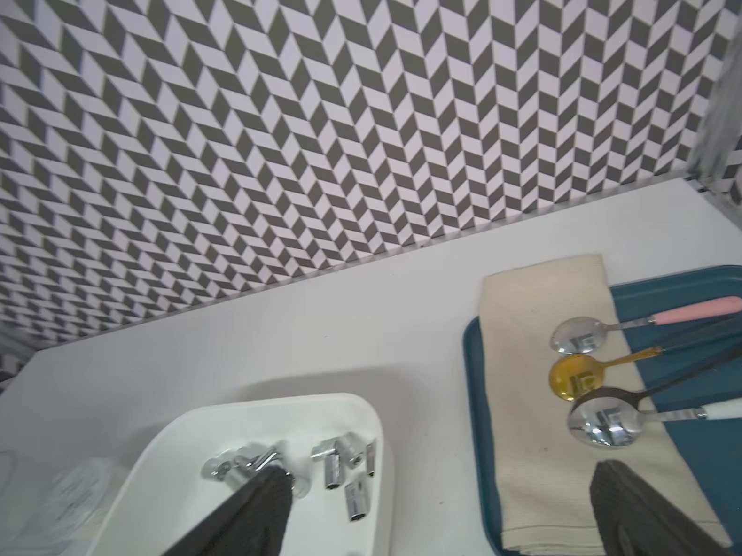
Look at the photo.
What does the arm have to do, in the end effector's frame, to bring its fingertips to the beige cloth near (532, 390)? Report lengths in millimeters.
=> right 106 millimeters; down 122 millimeters; forward 166 millimeters
